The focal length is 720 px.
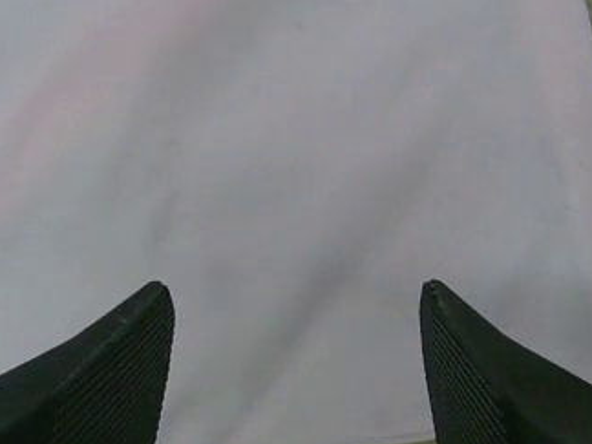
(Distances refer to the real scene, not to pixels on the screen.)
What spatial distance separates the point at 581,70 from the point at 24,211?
0.206 meters

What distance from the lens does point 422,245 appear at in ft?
0.780

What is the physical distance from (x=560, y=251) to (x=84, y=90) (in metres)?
0.177

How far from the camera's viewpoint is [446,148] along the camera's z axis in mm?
234

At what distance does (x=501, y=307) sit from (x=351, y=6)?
0.112m

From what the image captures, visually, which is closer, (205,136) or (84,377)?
(84,377)

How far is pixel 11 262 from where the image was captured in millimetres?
279

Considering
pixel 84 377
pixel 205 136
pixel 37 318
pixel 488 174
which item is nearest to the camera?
pixel 84 377

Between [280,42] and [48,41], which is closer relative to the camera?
[280,42]

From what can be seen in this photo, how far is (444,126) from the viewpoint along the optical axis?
234 millimetres

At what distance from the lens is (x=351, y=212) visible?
243 mm

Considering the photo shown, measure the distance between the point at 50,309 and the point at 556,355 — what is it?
18.3 cm

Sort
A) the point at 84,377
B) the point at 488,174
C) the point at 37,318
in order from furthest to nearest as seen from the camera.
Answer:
the point at 37,318 → the point at 488,174 → the point at 84,377

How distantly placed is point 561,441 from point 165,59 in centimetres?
21.8

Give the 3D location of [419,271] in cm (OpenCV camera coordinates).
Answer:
(4.1, 1.6, 23.8)

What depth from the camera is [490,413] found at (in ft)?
0.292

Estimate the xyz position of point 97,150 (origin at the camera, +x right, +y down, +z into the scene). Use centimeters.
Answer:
(-7.3, -2.6, 26.7)

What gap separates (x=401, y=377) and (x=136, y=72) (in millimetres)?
143

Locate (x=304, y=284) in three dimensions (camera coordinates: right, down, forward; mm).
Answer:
(3, 21, 249)

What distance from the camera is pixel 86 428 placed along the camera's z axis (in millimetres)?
99

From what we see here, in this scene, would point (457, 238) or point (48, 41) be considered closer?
point (457, 238)

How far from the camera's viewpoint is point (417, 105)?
0.236 metres

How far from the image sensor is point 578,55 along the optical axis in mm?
222
